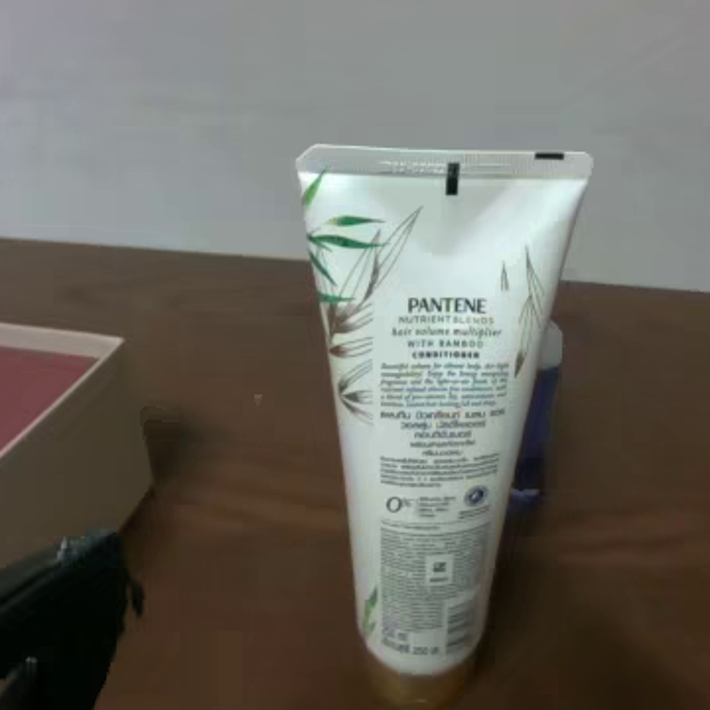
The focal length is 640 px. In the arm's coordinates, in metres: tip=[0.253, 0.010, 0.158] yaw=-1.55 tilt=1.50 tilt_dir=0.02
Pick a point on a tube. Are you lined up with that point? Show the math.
Tube: at (432, 395)
Going straight down, the gripper lands: below the image
Offset right in the image ≈ 0.001 m
Offset up in the image ≈ 0.088 m
Image right, in the arm's axes = (cos(yaw), sin(yaw)) = (cos(-1.55), sin(-1.55)) = (0.021, -1.000)
Image up, in the arm's axes = (-sin(yaw), cos(yaw)) = (1.000, 0.021)
Move = offset right * image right + offset up * image up = 0.001 * (0.021, -1.000) + 0.088 * (1.000, 0.021) = (0.088, 0.001) m
New position = tip + move = (0.253, 0.010) + (0.088, 0.001) = (0.341, 0.011) m
Distance to move = sqrt(0.088^2 + 0.001^2) = 0.088 m
Lined up (within 0.02 m)? 0.088 >= 0.02, so no
